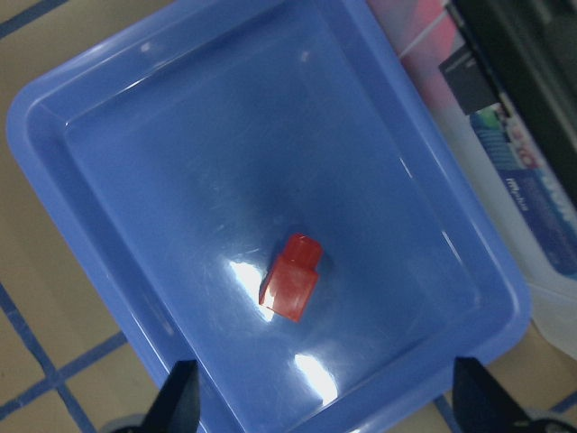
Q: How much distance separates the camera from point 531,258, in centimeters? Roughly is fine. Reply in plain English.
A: It's roughly 27 centimetres from the lens.
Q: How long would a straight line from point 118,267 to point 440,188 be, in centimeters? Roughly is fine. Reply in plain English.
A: It's about 24 centimetres.
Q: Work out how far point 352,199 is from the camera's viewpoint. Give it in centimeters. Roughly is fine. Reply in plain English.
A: Approximately 32 centimetres.
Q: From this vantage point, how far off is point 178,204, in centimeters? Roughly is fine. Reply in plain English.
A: The camera is 31 centimetres from point 178,204.
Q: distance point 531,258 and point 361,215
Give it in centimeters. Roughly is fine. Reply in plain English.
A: It comes to 12 centimetres.
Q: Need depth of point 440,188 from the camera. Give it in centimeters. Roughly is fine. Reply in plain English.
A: 30 centimetres or so.
